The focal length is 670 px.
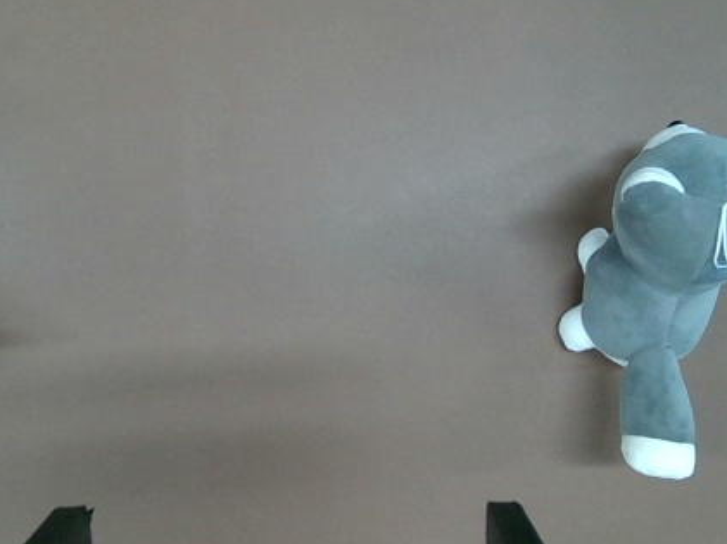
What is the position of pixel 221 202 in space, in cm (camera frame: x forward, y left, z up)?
(61.1, 13.1, 6.4)

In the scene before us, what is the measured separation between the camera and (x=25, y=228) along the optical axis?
0.607 meters

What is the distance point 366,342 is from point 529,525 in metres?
0.486

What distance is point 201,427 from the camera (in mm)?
617

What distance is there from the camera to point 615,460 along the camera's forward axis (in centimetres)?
62.8

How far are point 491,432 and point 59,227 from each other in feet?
1.457

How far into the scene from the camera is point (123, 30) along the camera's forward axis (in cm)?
60.5

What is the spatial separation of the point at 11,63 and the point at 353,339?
0.408 m

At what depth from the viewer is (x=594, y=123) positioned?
2.029 feet

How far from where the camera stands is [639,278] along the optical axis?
1.729ft

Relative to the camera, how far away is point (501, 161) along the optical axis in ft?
2.025

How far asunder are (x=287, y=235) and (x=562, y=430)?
312mm

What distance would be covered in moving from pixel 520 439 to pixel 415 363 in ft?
0.396

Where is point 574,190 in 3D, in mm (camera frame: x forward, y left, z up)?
(620, -192, 74)

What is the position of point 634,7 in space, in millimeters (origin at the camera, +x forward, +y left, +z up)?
(616, -247, 241)

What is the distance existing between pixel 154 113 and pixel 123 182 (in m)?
0.070

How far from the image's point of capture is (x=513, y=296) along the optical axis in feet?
2.037

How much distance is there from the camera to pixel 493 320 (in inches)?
24.45
